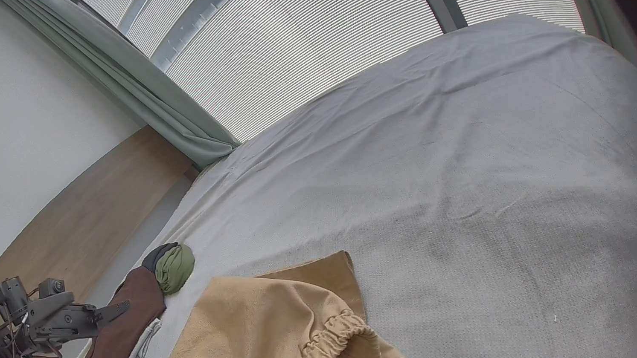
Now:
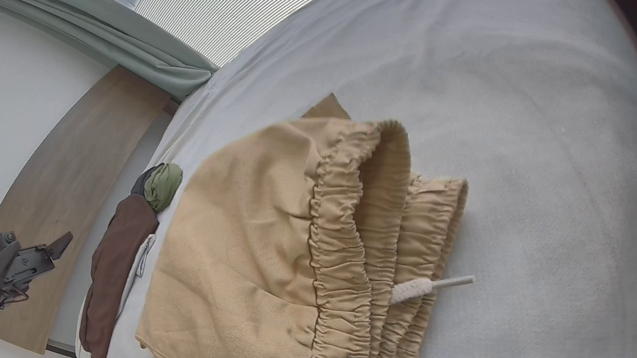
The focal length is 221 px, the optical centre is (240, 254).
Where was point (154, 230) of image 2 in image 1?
[160, 315]
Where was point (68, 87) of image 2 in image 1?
[99, 137]
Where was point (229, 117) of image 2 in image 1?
[245, 216]
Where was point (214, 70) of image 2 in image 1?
[235, 146]
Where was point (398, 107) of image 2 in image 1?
[403, 272]
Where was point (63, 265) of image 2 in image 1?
hidden
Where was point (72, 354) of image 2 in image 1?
out of view
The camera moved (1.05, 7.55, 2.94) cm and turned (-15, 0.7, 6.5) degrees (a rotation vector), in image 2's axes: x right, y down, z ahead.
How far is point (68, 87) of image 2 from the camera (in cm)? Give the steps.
Match in image 1: (99, 137)
Lens distortion: too large to triangulate
Estimated depth ≈ 79.1 cm
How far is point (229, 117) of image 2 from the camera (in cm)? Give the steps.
Match in image 1: (245, 216)
Lens distortion: too large to triangulate
Estimated depth ≈ 40.0 cm
